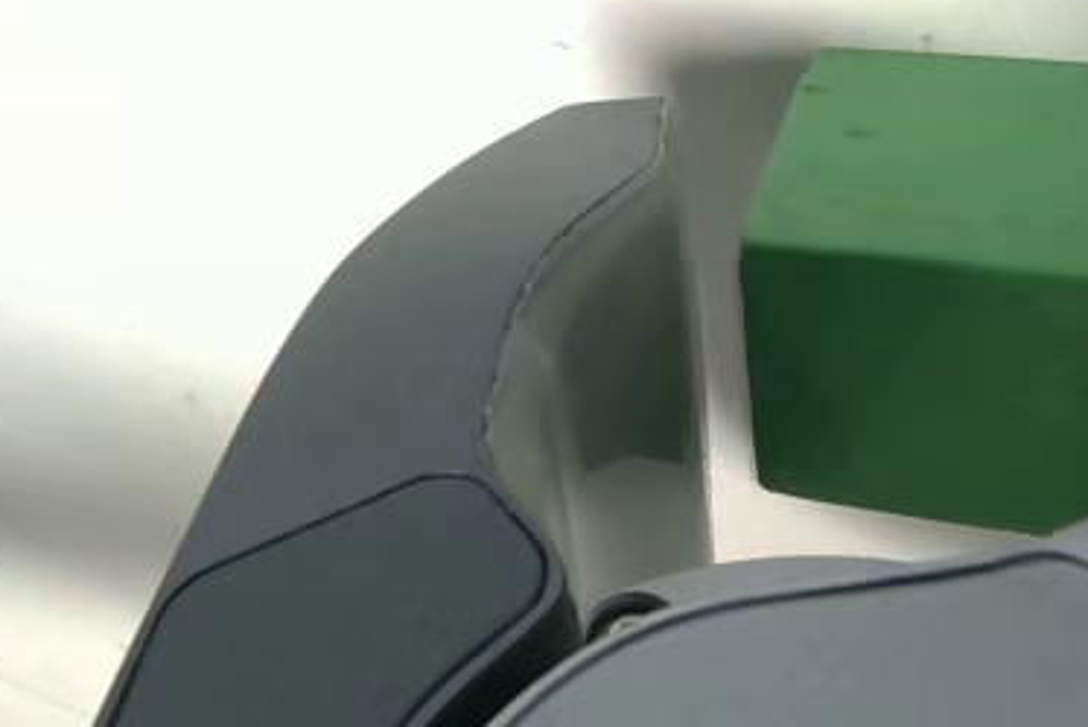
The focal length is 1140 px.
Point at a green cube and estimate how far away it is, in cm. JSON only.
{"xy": [949, 272], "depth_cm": 10.7}
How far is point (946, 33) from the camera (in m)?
0.138
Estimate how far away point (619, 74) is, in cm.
15.6
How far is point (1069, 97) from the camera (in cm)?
12.8
